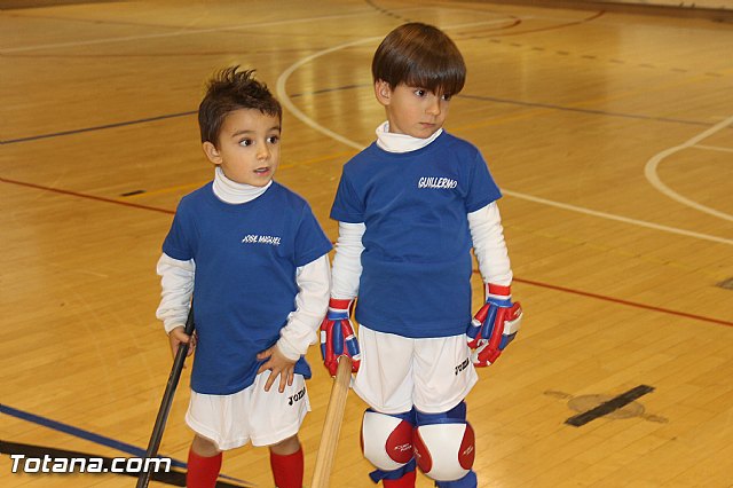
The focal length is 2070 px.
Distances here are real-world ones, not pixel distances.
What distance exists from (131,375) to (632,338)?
2.17 m

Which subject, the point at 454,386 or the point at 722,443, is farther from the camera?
the point at 722,443

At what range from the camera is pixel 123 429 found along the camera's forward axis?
24.3 feet

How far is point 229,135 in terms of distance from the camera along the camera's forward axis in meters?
5.03

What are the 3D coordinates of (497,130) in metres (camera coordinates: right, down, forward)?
(1.07, -0.93, 16.95)

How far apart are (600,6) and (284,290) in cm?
2949

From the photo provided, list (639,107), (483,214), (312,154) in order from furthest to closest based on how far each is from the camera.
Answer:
(639,107), (312,154), (483,214)

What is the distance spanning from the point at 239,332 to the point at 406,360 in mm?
447

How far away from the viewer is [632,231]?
1175 centimetres

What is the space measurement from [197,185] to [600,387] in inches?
244

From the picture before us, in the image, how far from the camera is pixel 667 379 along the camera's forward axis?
8.09 meters

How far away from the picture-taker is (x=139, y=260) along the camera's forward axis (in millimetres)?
10858

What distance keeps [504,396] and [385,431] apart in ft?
8.55

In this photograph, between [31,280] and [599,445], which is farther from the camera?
[31,280]

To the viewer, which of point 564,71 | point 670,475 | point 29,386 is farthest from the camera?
point 564,71

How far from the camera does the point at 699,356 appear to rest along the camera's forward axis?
848 cm

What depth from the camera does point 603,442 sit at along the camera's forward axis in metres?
7.10

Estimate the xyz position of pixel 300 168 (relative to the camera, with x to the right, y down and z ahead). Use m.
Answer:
(-0.46, -0.53, 14.55)

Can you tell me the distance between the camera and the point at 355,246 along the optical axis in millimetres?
5300

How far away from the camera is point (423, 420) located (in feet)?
17.4

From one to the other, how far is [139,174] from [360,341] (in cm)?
911

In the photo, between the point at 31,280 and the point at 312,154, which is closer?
the point at 31,280

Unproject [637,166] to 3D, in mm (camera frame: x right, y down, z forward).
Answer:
(1907, -544, 14592)
